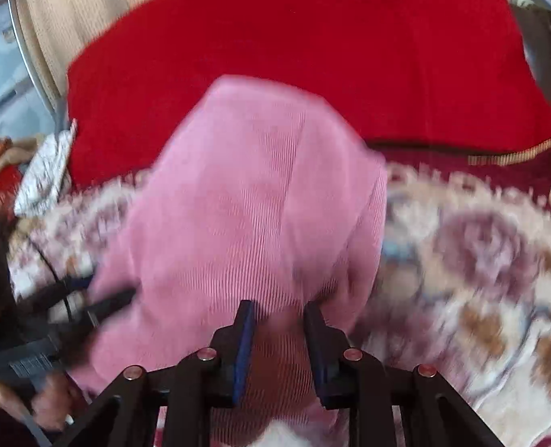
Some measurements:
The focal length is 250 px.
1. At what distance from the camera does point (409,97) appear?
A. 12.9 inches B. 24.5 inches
A. 12.9 inches
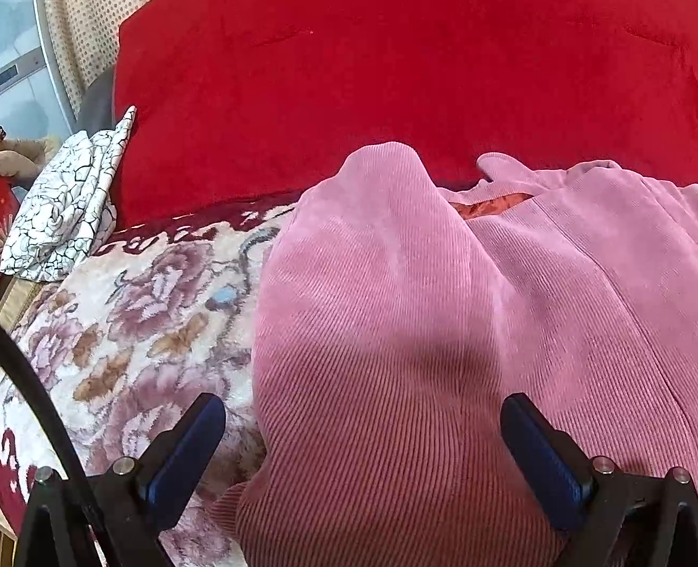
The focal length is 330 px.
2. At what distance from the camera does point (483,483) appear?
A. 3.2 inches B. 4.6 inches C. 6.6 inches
A. 3.2 inches
